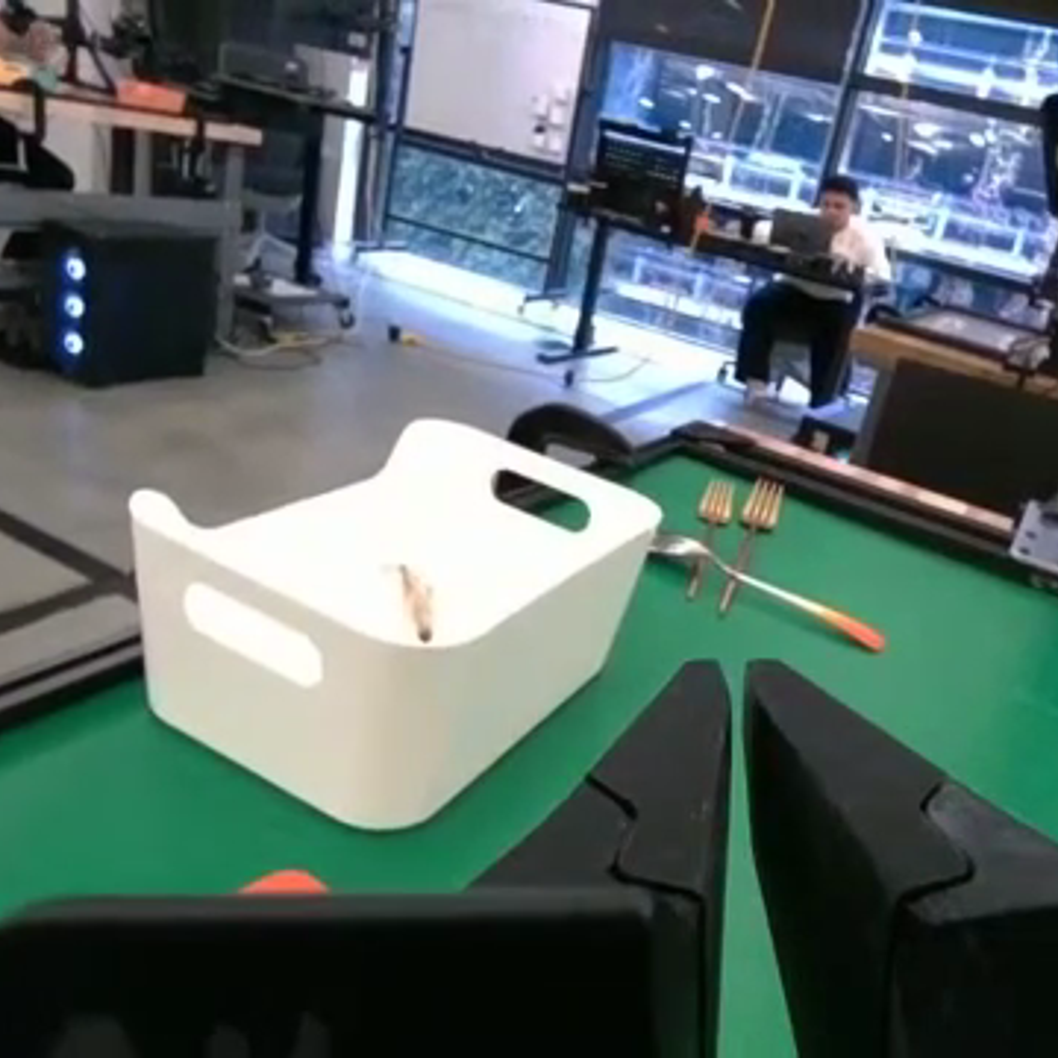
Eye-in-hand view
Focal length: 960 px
the white tray z distance from camera: 28.9 cm
the white tray breadth: 19.1 cm
